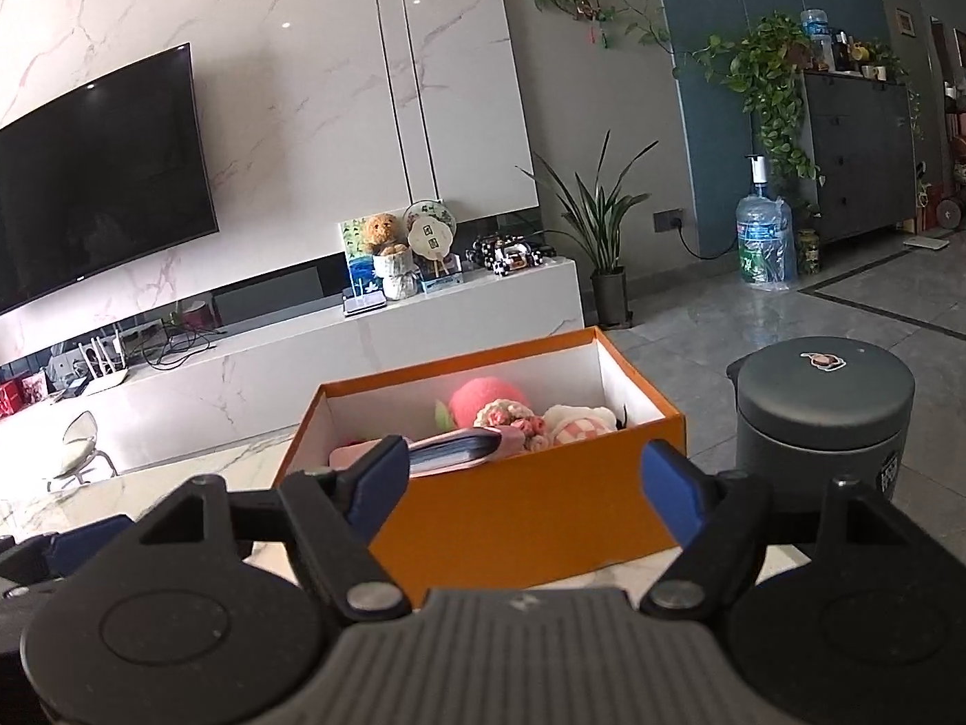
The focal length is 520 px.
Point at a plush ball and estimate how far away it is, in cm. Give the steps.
Location: (480, 387)
Opposite edges: (450, 411), (513, 386)
Apparent span = √((513 - 450)² + (411 - 386)²) = 68 px
Physical span ≈ 6.4 cm
Depth = focal length · physical span / apparent span = 520 · 6.4 / 68 = 48.9 cm
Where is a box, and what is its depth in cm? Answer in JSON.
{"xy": [564, 511], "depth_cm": 32.9}
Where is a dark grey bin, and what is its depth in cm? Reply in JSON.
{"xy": [821, 406], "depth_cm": 50.4}
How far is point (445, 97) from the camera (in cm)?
175.9
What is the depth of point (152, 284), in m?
1.518
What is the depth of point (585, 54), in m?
1.918
